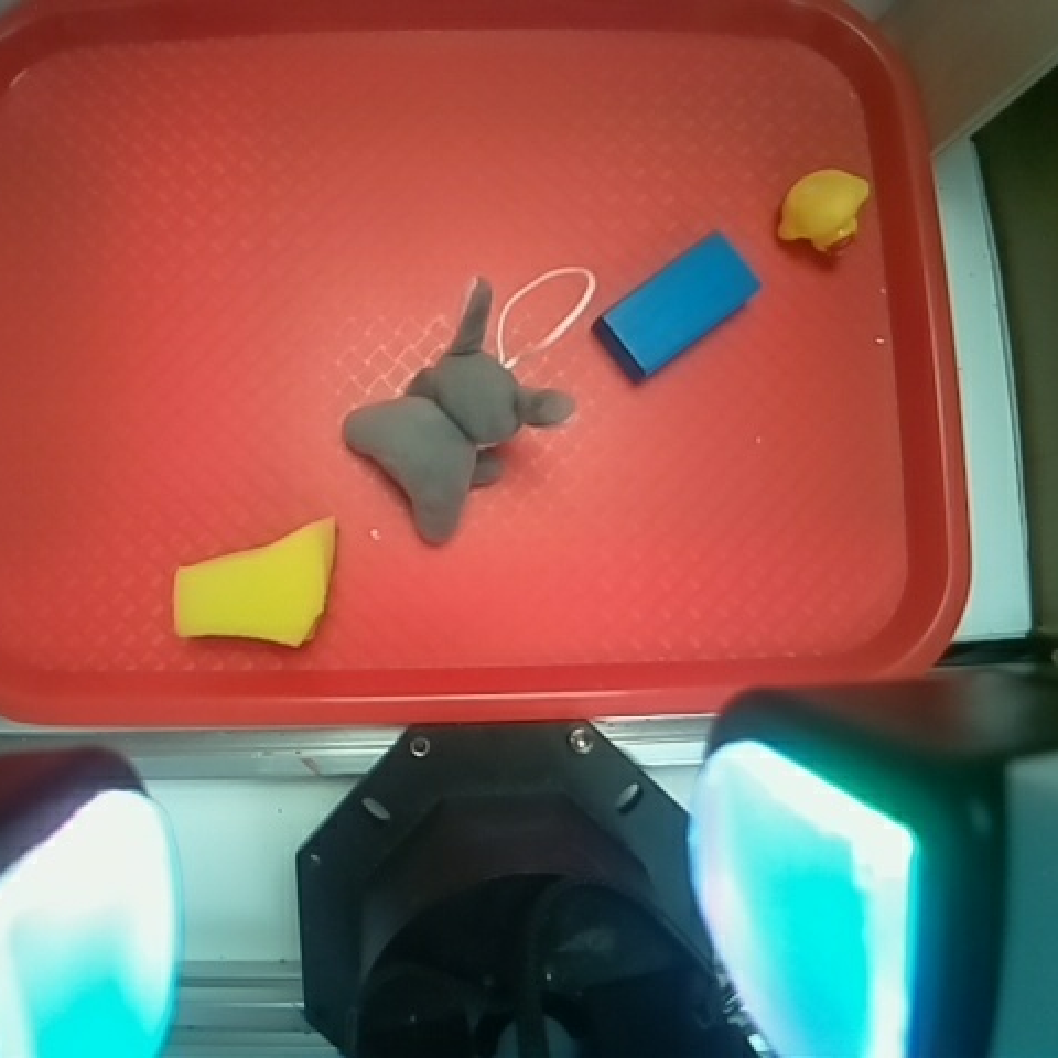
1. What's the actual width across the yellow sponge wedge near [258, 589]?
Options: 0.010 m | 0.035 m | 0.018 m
0.035 m
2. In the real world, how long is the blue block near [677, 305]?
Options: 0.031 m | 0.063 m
0.063 m
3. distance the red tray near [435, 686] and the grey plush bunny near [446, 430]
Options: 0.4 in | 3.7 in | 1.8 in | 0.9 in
3.7 in
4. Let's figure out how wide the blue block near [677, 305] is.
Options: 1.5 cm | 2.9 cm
2.9 cm
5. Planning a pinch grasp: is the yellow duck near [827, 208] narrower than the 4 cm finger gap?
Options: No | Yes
Yes
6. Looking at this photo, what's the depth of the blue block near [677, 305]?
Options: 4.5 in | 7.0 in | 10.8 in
10.8 in
